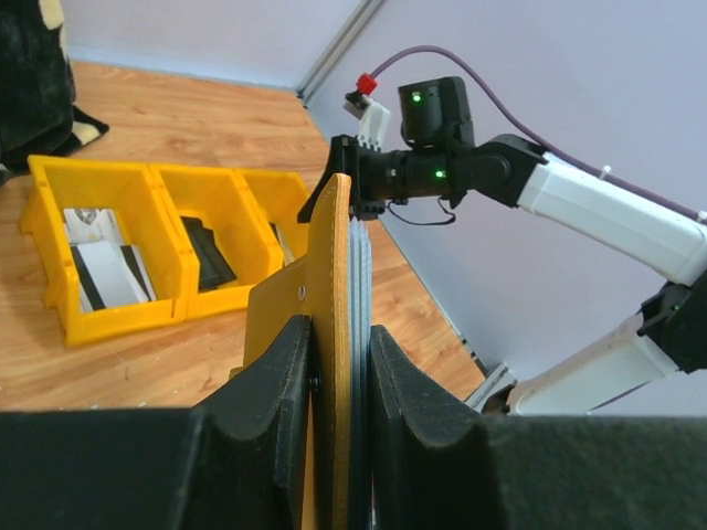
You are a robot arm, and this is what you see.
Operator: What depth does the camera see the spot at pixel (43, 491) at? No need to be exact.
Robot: 3 cm
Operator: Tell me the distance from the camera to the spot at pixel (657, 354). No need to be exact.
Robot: 48 cm
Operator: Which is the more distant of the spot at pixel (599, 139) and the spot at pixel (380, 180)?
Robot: the spot at pixel (599, 139)
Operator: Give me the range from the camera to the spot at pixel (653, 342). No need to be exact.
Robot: 48 cm
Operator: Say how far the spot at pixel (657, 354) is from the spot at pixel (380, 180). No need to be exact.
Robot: 34 cm
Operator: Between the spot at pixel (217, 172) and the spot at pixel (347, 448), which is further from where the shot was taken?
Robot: the spot at pixel (217, 172)
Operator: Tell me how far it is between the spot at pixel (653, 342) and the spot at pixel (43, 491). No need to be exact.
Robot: 55 cm
